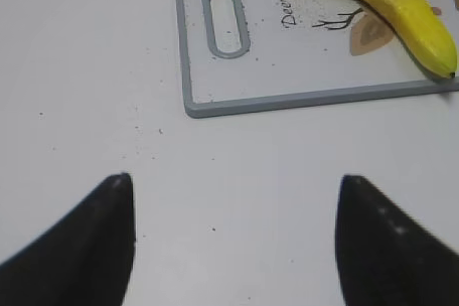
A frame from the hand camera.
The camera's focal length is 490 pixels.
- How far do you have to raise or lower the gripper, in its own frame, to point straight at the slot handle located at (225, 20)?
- The up/down offset of the slot handle located at (225, 20) from the tool axis, in the gripper's frame, is 1.8 inches down.
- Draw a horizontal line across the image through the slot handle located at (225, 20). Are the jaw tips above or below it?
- The jaw tips appear below the slot handle located at (225, 20) in the image.
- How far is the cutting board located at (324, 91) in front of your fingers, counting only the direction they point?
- 11.9 inches in the pointing direction.
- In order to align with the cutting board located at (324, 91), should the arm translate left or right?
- Right, that's it.
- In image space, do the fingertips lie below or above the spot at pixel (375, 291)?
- In the camera image, the fingertips are above the spot at pixel (375, 291).
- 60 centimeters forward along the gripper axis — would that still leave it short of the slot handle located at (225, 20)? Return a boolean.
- False
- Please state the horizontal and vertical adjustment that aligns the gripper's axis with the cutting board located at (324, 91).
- It's 3.2 inches to the right and 3.4 inches down in the gripper's frame.
